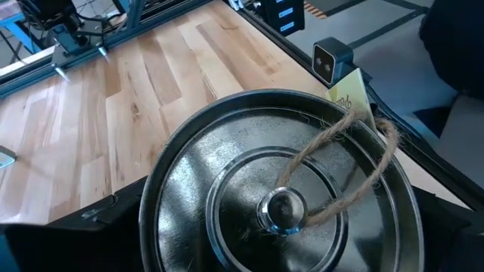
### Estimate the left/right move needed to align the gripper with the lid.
1.6 cm to the left

